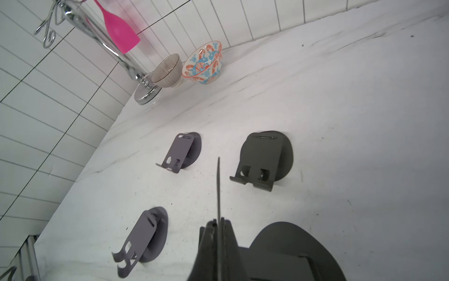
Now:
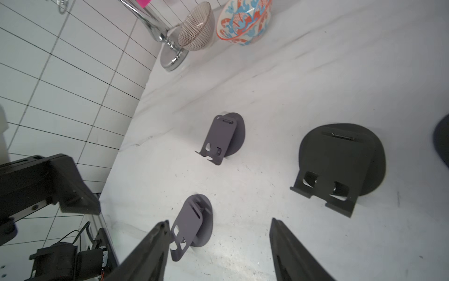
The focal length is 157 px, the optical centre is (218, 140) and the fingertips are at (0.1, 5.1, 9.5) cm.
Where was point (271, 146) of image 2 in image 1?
[220, 154]
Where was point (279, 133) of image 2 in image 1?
[226, 143]
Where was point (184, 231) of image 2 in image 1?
[136, 246]
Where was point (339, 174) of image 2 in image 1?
[263, 162]
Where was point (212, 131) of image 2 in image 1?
[173, 146]
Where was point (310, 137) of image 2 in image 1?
[246, 140]
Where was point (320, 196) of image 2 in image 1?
[251, 181]
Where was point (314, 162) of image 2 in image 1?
[248, 157]
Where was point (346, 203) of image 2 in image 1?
[268, 182]
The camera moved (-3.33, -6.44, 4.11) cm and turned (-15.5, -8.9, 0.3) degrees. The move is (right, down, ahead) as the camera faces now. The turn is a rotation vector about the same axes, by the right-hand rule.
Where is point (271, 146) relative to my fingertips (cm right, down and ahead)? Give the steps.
In image 1: (220, 154)
Lens distortion: small
With the camera's turn undone = (220, 154) rotated by (15.5, 8.9, -0.3) degrees = (245, 111)
Disparity in y = 111 - 146 = -35 px
Pixels from centre = 111 - 140 = -29 px
Depth = (focal length * move down - pixels from centre * move ahead) / disparity = (157 * (-6.44) - (-29) * 4.11) / (-35) = (-1011.08 - (-119.19)) / (-35) = -891.89 / (-35) = 25.5 cm
Right of the camera = (x - centre x) * depth / focal length = (271 - 218) * 25.5 / 157 = 8.6 cm
Down from the camera = (y - centre y) * depth / focal length = (146 - 140) * 25.5 / 157 = 1.0 cm
From the fingertips = (right, down, depth) - fingertips = (8.6, 1.0, 25.5) - (0.1, 5.1, 9.5) = (8.5, -4.1, 16.0) cm
Between the fingers? no
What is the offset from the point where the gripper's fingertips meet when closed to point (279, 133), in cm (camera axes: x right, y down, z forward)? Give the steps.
In image 1: (226, 143)
Lens distortion: small
With the camera's turn undone = (226, 143) rotated by (15.5, 8.9, -0.3) degrees = (252, 99)
Disparity in y = 99 - 133 = -34 px
Pixels from centre = 99 - 140 = -41 px
Depth = (focal length * move down - pixels from centre * move ahead) / disparity = (157 * (-6.44) - (-41) * 4.11) / (-34) = (-1011.08 - (-168.51)) / (-34) = -842.57 / (-34) = 24.8 cm
Right of the camera = (x - centre x) * depth / focal length = (279 - 218) * 24.8 / 157 = 9.6 cm
Down from the camera = (y - centre y) * depth / focal length = (133 - 140) * 24.8 / 157 = -1.1 cm
From the fingertips = (right, down, depth) - fingertips = (9.6, -1.1, 24.8) - (0.1, 5.1, 9.5) = (9.5, -6.2, 15.3) cm
Between the fingers? no
